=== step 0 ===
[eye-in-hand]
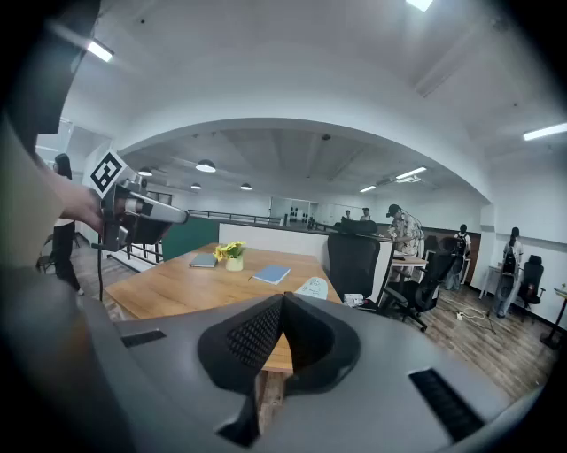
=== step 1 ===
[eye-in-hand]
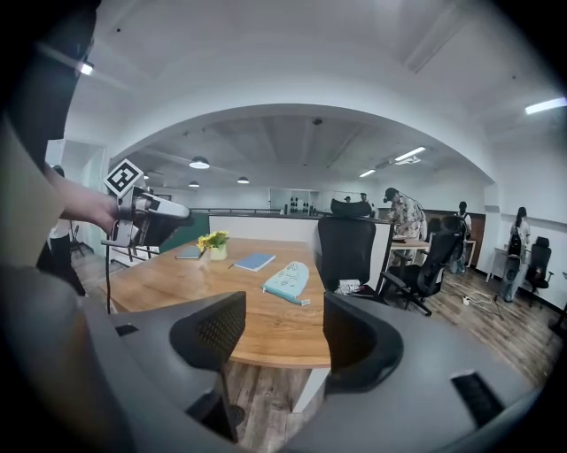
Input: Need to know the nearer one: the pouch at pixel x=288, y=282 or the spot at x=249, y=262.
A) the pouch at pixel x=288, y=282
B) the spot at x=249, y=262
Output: A
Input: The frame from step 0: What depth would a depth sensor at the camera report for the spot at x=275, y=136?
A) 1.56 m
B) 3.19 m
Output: B
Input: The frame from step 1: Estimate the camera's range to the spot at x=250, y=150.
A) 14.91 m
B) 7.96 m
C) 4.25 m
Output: C
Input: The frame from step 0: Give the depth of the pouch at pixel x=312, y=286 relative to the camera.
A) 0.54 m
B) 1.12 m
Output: A
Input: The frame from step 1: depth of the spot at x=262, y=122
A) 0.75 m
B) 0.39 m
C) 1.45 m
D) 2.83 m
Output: D
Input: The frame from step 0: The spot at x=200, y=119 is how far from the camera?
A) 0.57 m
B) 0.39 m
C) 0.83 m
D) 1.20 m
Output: D
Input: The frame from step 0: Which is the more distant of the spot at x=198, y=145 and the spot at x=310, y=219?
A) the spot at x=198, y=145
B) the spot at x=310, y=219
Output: B
